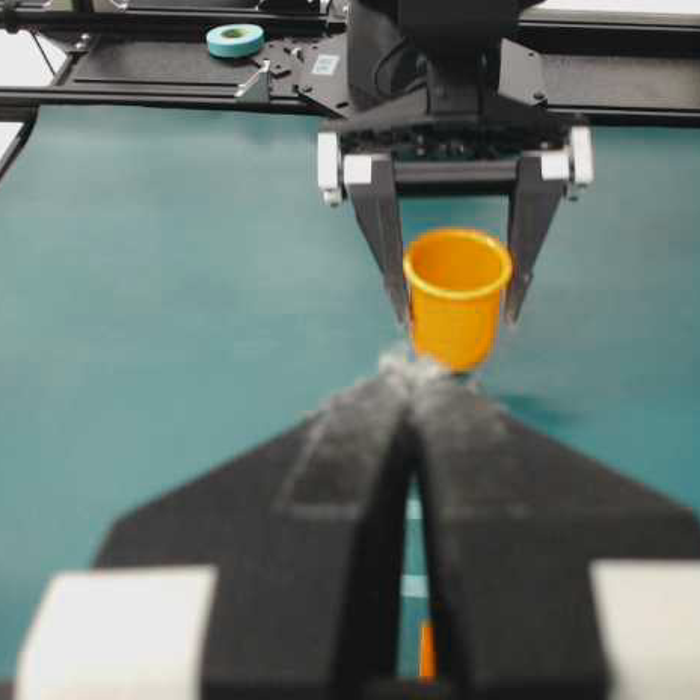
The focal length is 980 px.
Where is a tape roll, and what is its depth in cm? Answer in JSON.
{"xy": [234, 39], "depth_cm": 90.2}
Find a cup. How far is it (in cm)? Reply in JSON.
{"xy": [457, 296], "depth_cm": 47.1}
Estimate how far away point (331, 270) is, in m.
0.639
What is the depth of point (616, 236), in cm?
67.8
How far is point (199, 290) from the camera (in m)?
0.622
